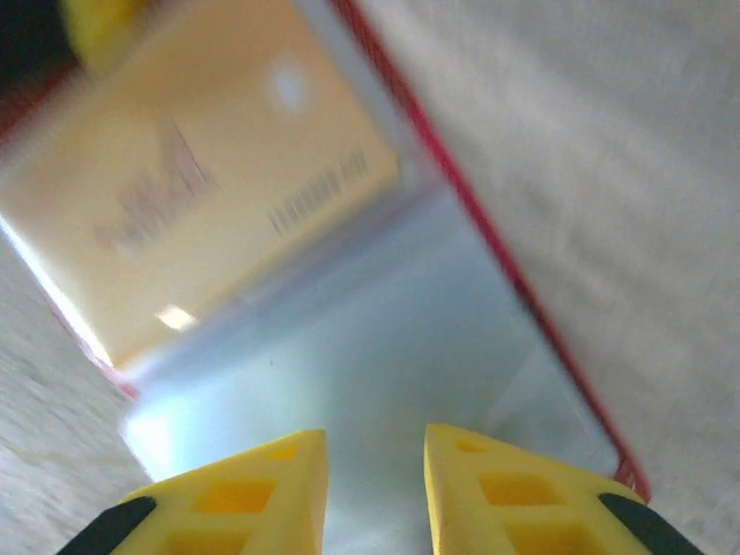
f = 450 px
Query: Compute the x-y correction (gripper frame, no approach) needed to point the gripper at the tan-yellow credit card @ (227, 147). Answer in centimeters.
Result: 3.4 cm left, 5.5 cm up
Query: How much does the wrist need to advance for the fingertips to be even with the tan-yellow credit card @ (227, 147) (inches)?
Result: about 1.4 in
